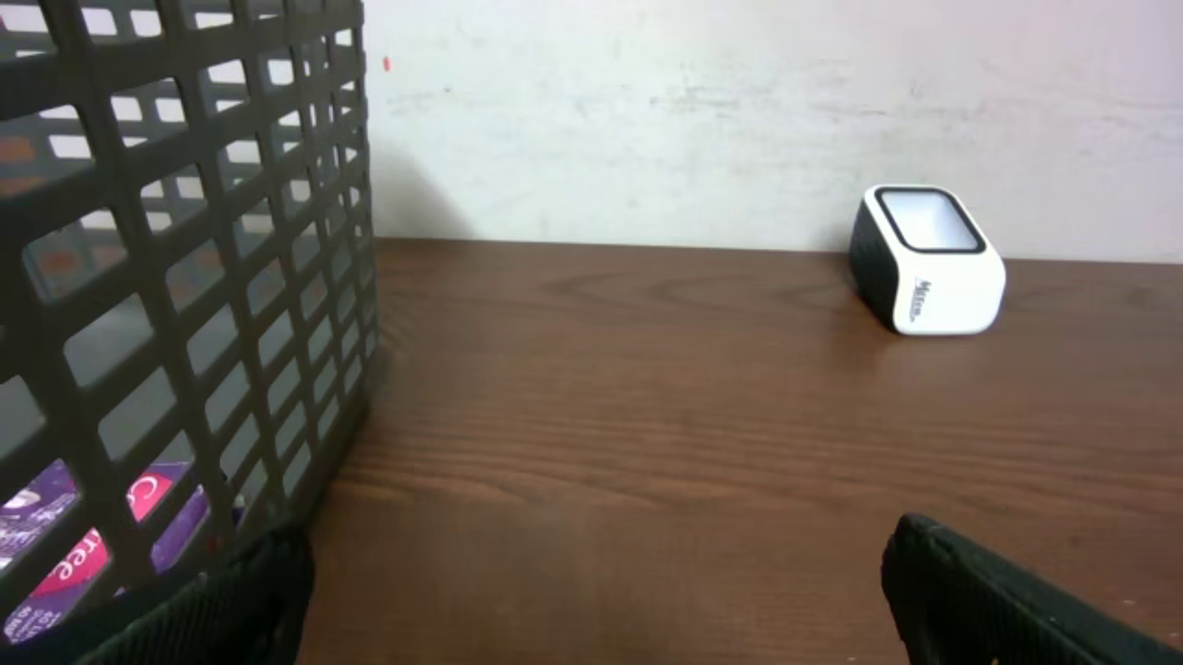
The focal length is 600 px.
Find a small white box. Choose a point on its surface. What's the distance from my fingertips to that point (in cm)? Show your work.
Where the fingertips would meet: at (589, 546), depth ≈ 9.5 cm
Small white box: at (926, 261), depth ≈ 45.3 cm
Ahead = object depth - fingertip depth = 45.3 - 9.5 = 35.8 cm
Right of the fingertips ≈ 25.2 cm
Down from the fingertips ≈ -8.9 cm
Distance = √(ahead² + right² + down²) = √(35.8² + 25.2² + (-8.9)²) = 44.7 cm
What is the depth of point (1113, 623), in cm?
6.1
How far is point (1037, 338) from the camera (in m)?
0.478
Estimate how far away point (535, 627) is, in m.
0.259
